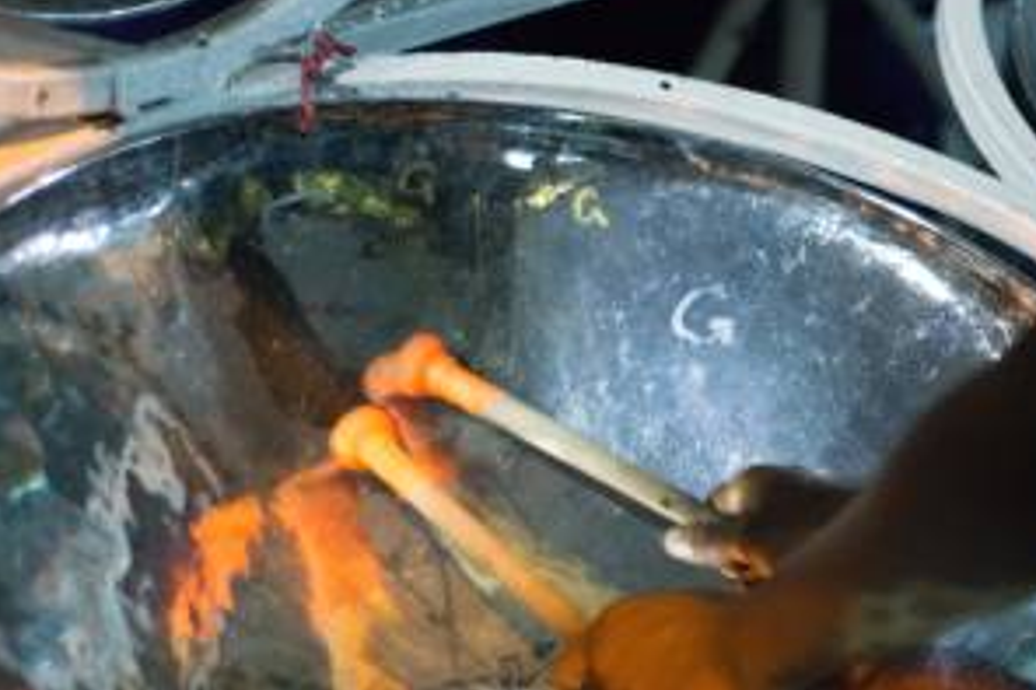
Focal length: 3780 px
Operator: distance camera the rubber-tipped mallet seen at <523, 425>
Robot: It's 145.0 centimeters away.
